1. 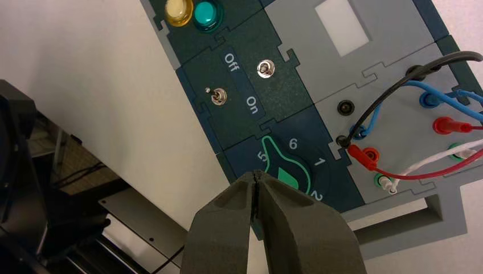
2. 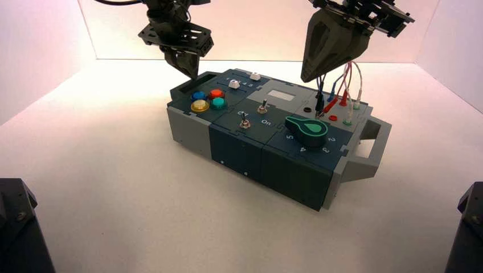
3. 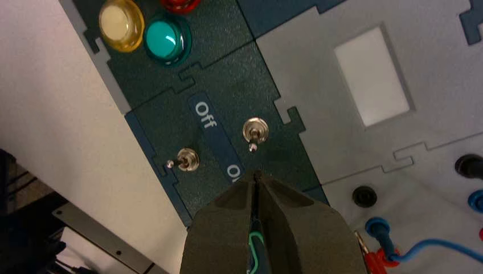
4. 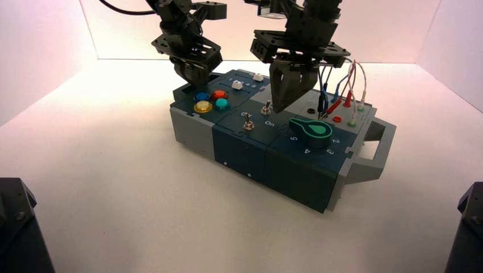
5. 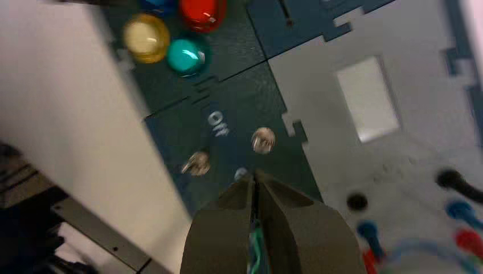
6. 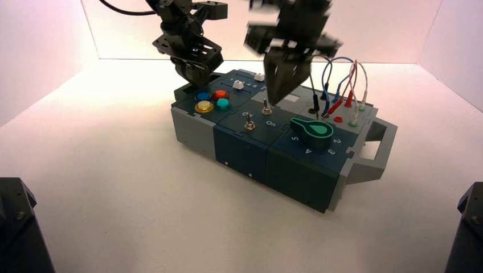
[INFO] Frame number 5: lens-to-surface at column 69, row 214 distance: 0.490 m
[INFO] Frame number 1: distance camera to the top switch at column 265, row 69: 0.226 m
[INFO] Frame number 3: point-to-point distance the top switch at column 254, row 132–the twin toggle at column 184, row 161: 0.052 m
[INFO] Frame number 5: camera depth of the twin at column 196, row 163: 0.188 m
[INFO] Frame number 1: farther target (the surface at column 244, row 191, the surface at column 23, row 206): the surface at column 23, row 206
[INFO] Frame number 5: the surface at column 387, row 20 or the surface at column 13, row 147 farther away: the surface at column 13, row 147
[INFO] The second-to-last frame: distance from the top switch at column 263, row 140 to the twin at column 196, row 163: 0.056 m
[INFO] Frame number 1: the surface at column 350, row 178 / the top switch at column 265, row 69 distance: 0.124 m
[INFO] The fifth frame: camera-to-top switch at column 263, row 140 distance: 0.174 m
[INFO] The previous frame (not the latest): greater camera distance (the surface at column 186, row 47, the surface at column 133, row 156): the surface at column 133, row 156
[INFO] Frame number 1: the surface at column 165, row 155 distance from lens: 0.379 m
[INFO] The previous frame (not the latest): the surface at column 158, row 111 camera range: 0.186 m
